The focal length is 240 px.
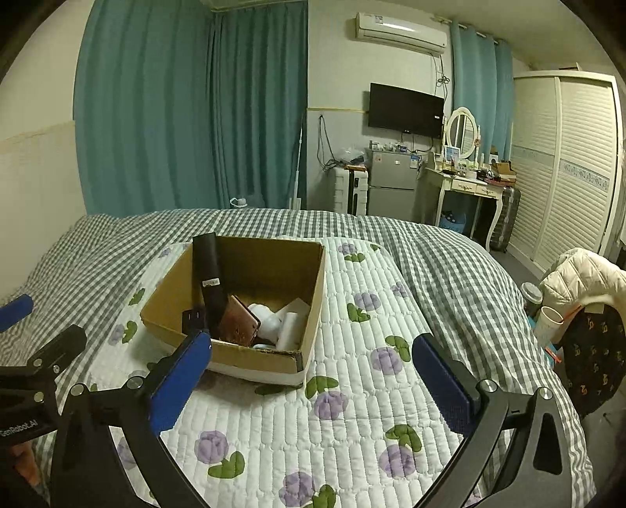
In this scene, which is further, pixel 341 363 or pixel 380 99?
pixel 380 99

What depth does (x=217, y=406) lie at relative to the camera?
253 millimetres

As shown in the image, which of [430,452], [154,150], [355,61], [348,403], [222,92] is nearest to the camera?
[430,452]

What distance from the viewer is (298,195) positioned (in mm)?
2272

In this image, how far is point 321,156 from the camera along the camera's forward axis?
6.824 ft

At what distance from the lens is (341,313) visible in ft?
1.257

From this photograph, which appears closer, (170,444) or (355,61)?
(170,444)

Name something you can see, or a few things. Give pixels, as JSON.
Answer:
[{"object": "white jacket", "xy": [583, 278]}]

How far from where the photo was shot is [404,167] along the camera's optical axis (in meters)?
1.752

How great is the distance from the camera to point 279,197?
2324 mm

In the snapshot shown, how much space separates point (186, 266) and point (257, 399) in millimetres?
230

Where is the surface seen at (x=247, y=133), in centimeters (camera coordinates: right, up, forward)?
(-62.2, 123.3, 202.2)

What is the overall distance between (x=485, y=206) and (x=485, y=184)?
38.1cm

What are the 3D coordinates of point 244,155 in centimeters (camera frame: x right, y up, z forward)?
(-66.3, 104.1, 212.9)

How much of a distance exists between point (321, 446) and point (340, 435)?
26 millimetres

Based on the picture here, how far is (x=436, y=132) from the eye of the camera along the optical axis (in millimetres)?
1816

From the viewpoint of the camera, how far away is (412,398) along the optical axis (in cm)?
24.6

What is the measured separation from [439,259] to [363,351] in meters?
0.273
